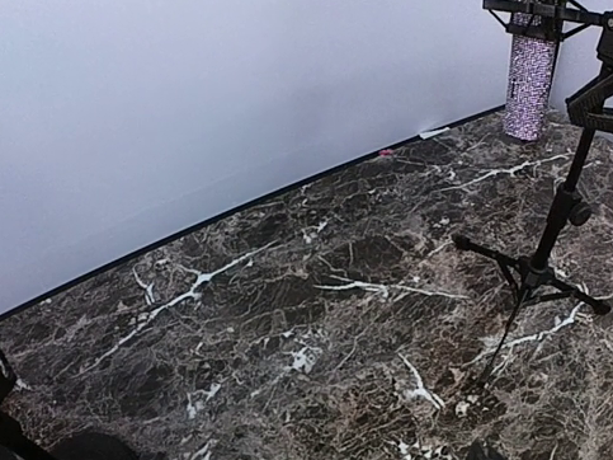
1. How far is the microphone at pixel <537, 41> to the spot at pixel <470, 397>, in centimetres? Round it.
approx. 31 centimetres
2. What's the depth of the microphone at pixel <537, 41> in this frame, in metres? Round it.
approx. 0.28 metres
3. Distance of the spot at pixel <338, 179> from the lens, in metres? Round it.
approx. 0.62 metres
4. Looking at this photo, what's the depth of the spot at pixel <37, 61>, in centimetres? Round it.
approx. 37 centimetres
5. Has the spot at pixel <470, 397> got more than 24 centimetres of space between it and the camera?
yes
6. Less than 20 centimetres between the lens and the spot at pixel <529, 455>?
no
